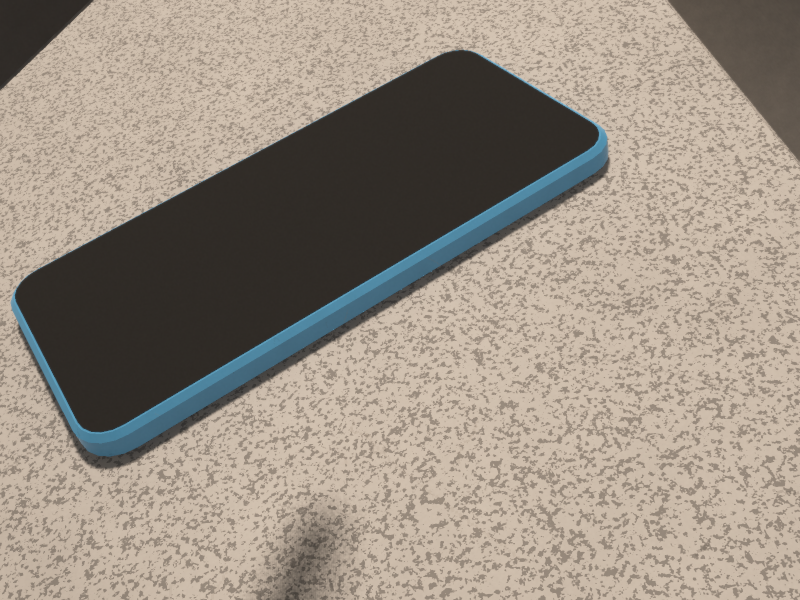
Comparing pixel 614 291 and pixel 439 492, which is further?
pixel 614 291

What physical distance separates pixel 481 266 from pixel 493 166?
3.1cm

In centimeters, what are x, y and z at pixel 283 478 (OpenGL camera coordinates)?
(-2.5, -3.9, -22.1)

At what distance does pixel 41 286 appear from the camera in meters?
0.274

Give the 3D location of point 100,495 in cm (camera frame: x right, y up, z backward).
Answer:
(-6.7, -4.4, -22.8)

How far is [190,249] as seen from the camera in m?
0.272

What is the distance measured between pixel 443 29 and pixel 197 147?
0.302ft

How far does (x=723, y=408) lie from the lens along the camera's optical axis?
20.9cm

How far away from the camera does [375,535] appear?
205 mm

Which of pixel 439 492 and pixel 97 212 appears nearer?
pixel 439 492

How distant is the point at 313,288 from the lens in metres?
0.250

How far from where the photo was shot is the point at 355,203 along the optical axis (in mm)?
271

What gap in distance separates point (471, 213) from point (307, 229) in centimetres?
4.4

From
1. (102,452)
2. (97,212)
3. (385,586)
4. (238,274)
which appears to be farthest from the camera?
(97,212)

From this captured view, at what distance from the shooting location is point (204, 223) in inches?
10.98

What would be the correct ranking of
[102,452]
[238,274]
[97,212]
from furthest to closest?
[97,212] → [238,274] → [102,452]

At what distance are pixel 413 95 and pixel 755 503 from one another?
0.161 m

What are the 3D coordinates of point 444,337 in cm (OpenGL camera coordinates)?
(1.1, -0.9, -24.0)

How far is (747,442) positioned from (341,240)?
0.112 metres

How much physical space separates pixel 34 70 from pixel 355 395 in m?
0.227

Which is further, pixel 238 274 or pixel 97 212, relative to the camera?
pixel 97 212

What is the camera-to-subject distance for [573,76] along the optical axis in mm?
306

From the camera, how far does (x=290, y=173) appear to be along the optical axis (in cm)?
28.7
